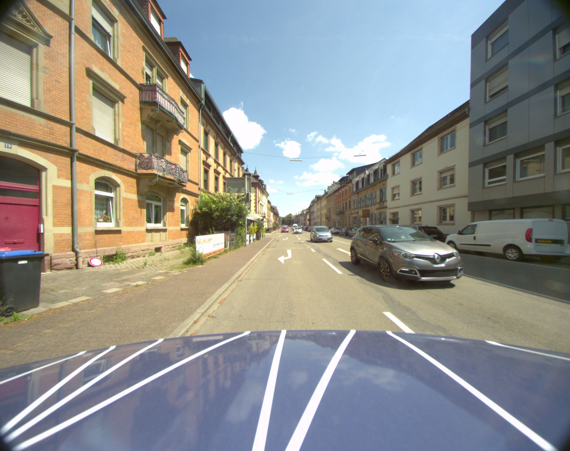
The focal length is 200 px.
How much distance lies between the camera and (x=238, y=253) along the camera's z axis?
12.6m

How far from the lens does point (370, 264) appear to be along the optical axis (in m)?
6.50

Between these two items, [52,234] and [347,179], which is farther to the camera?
[347,179]

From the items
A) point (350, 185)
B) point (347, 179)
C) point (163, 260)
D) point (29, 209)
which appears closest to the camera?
point (29, 209)

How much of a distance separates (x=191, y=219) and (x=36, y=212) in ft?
29.7

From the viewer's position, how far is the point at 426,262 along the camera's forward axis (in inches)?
191

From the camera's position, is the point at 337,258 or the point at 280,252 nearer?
the point at 337,258

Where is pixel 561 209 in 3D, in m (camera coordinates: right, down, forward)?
(13.54, -0.76, 10.09)

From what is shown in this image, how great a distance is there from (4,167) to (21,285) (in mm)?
5910

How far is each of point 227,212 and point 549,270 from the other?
15.7m

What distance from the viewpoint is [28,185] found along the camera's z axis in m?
6.23

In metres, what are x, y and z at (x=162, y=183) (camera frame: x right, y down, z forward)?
(-6.26, -2.13, 10.47)

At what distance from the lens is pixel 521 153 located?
11.5 metres

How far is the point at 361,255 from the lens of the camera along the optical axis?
7.22 m

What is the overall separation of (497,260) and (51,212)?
1783cm

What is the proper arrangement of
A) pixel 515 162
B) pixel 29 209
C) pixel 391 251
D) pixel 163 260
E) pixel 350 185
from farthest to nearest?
pixel 350 185 > pixel 515 162 > pixel 163 260 > pixel 29 209 > pixel 391 251

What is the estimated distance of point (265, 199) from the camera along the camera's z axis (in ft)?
203

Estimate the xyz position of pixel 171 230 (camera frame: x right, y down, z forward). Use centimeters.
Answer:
(-696, 32, 1250)

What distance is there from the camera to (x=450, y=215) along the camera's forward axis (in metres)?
17.0

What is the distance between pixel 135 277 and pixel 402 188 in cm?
2573

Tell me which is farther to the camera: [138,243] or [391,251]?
[138,243]

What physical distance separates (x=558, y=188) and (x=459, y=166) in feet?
22.1

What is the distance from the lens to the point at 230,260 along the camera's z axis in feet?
33.0
